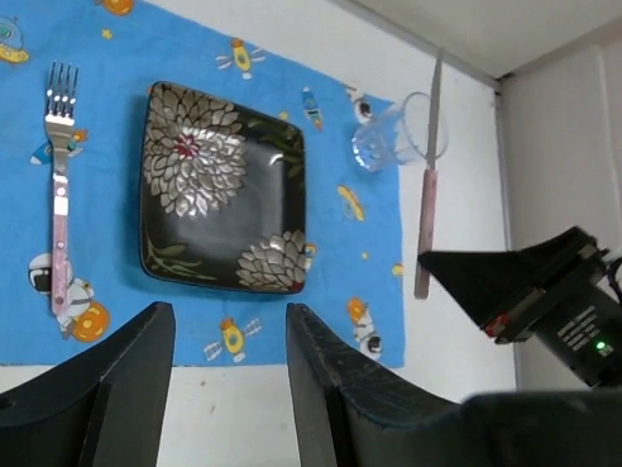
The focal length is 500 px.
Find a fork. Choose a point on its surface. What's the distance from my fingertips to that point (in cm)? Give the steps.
Where the fingertips would meet: pixel (226, 311), depth ~ 14.9 cm
Fork: pixel (61, 89), depth ~ 43.2 cm
Forward = object depth - fingertip depth = 43.2 - 14.9 = 28.3 cm
Right of the fingertips ~ -15.6 cm
Down from the fingertips ~ -16.4 cm
Distance = sqrt(forward**2 + right**2 + down**2) = sqrt(28.3**2 + (-15.6)**2 + (-16.4)**2) = 36.2 cm
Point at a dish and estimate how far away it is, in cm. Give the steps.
Location: (224, 205)
Edges: (221, 288), (228, 102)
Span in the image = sqrt((228 - 221)**2 + (288 - 102)**2) = 186 px
Physical span ~ 19.1 cm
Distance from the camera = focal length * physical span / span in the image = 500 * 19.1 / 186 = 51.3 cm
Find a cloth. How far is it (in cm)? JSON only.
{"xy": [13, 13], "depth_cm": 41.9}
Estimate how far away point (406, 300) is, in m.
0.65
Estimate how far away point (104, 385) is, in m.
0.08
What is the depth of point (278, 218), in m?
0.54
